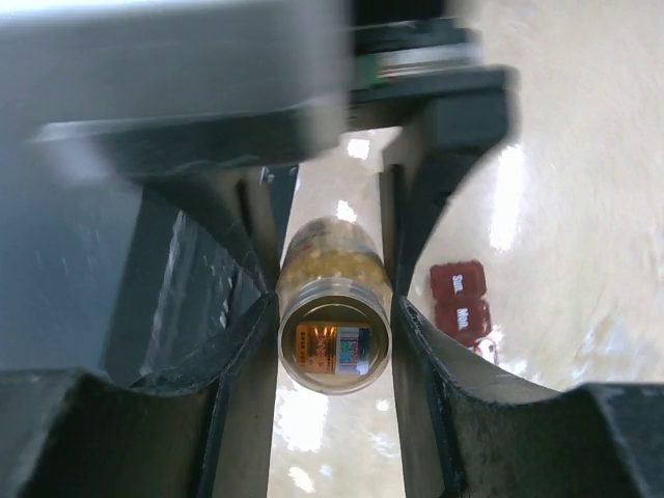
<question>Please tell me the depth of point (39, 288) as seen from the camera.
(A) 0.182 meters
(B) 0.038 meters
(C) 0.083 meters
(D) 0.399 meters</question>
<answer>D</answer>
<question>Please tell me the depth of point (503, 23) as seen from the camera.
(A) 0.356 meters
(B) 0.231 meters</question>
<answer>A</answer>
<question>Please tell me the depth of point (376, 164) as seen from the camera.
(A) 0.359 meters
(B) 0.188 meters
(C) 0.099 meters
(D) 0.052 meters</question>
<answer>A</answer>
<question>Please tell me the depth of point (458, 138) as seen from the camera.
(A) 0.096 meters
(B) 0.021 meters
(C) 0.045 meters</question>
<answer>A</answer>
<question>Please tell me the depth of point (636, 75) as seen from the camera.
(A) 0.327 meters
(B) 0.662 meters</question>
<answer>A</answer>
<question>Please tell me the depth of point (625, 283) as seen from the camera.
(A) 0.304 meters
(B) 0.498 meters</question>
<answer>A</answer>
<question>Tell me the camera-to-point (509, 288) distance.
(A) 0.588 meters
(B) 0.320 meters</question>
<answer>B</answer>
